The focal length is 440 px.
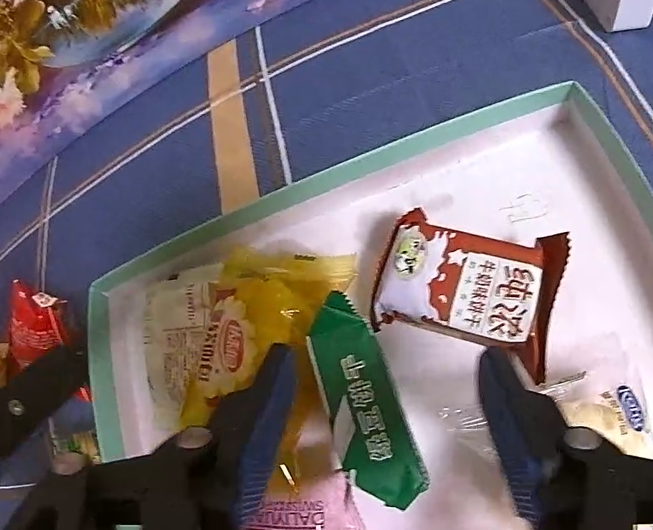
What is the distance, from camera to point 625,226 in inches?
6.51

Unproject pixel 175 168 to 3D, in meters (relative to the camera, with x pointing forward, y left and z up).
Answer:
(0.289, 0.107, 0.065)

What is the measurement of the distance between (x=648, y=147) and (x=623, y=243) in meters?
0.059

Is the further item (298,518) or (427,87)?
(427,87)

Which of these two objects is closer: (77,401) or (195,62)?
(77,401)

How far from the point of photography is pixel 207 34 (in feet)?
1.003

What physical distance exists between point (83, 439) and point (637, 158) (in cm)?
35.3

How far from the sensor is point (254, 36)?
1.002ft

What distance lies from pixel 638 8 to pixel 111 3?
1.191ft

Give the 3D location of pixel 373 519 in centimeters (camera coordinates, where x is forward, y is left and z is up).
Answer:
(17.6, -1.8, -11.6)

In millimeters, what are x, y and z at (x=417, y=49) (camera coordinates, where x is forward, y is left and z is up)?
(244, -54, 133)

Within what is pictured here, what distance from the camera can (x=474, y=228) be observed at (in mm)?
197

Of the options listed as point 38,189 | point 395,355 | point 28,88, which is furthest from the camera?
point 38,189

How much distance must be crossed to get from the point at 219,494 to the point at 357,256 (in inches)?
6.16

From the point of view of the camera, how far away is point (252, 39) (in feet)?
0.998

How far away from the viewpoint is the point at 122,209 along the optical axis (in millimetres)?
299

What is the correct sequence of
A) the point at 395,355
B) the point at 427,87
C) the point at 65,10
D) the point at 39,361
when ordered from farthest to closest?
1. the point at 65,10
2. the point at 427,87
3. the point at 395,355
4. the point at 39,361

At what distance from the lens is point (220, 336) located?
0.575ft

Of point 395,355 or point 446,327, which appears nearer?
point 446,327

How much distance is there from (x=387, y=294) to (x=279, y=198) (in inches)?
2.93

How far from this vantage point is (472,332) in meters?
0.161

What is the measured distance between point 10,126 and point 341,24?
0.324 meters

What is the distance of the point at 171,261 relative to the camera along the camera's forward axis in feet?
0.783
